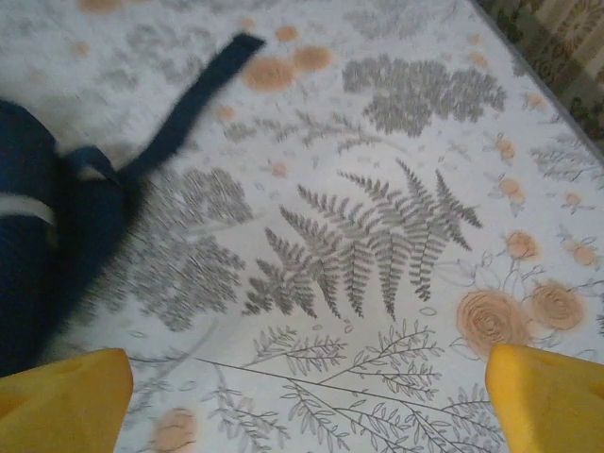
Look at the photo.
For this image, determine the depth of the dark strap seen at column 189, row 104.
Options: 27.2 centimetres | 18.8 centimetres
27.2 centimetres

What's the additional depth of the point at column 147, row 117 compared with the point at column 326, row 369?
Options: 7.7 centimetres | 3.7 centimetres
7.7 centimetres

What depth does the camera see the point at column 498, row 81 at?
Options: 15.6 centimetres | 8.1 centimetres | 30.0 centimetres | 57.6 centimetres
30.0 centimetres

Is the point at column 286, row 384 more remote from the camera than the point at column 418, row 188?
Options: No | Yes
No

what is distance between the point at column 207, row 247 and the dark strap seen at column 189, row 104
Options: 7.1 centimetres | 11.9 centimetres
11.9 centimetres

dist the point at column 326, row 369 to the point at column 394, row 217?
Options: 20.3 centimetres | 14.4 centimetres | 10.2 centimetres
10.2 centimetres

Distance from camera to the point at column 207, row 247: does it exceed 40 centimetres?
Options: Yes | No
No

